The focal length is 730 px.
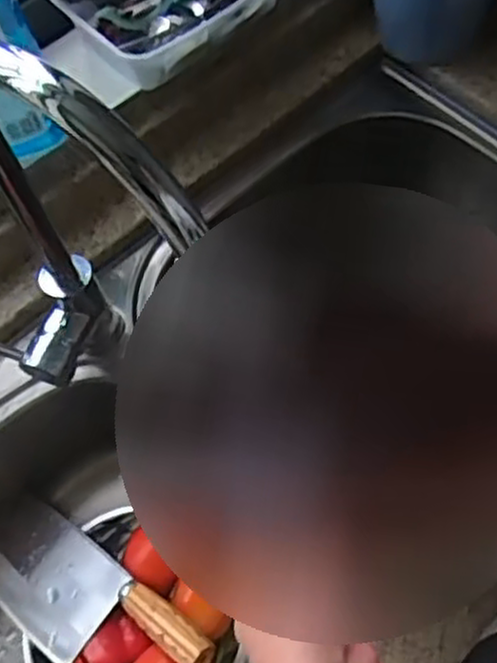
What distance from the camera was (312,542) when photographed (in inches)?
28.58

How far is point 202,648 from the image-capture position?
61.5 cm

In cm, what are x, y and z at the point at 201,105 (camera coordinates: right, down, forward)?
(-4.6, -23.3, 76.7)

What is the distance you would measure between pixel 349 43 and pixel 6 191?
462 millimetres

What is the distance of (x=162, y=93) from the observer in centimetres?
74.2

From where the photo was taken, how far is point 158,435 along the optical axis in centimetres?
72.8

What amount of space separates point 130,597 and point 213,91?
1.644 feet

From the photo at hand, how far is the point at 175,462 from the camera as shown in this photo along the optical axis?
0.733 m

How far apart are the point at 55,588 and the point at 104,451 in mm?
170

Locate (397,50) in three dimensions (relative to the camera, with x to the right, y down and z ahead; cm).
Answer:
(17.2, -32.0, 82.6)

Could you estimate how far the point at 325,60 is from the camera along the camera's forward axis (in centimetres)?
81.4

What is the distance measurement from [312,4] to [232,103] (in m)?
0.134

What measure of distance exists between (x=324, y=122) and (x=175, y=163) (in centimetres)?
18.5

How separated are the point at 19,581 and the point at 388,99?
641mm

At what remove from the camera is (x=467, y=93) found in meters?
0.795

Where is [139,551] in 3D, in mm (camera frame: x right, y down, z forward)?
(-100, 207, 700)

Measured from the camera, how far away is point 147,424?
0.726m

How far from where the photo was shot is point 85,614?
0.676 meters
